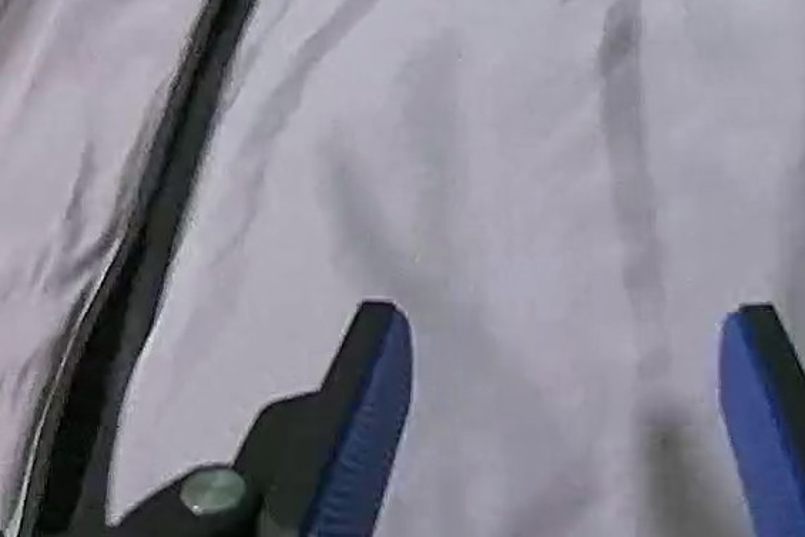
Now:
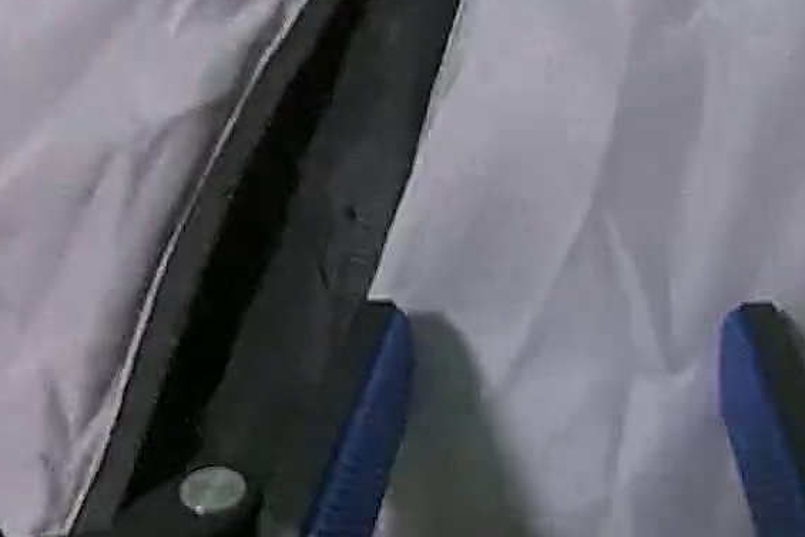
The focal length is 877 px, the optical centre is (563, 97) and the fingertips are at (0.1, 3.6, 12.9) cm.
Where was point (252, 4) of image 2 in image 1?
[73, 285]
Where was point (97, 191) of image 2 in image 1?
out of view
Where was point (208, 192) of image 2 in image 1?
[54, 399]
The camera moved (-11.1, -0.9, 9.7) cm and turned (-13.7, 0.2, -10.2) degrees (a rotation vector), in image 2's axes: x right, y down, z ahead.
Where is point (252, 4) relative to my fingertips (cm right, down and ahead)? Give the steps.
In image 1: (73, 285)
Lens distortion: too large to triangulate
Depth ≈ 13.9 cm
Right of the camera ≈ -5.2 cm
Down from the camera ≈ -1.5 cm
Offset = (right, down, depth) − fingertips = (-5.2, -1.5, 13.9) − (0.1, 3.6, 12.9) = (-5.3, -5.1, 1.0) cm
Would closing now pinch that exact spot? no
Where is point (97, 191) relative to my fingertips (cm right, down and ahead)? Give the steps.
In image 1: out of view, so can't triangulate
Depth ≈ 13.4 cm
Right of the camera ≈ -8.0 cm
Down from the camera ≈ 1.6 cm
Offset = (right, down, depth) − fingertips = (-8.0, 1.6, 13.4) − (0.1, 3.6, 12.9) = (-8.1, -2.0, 0.5) cm
Would closing now pinch that exact spot? no
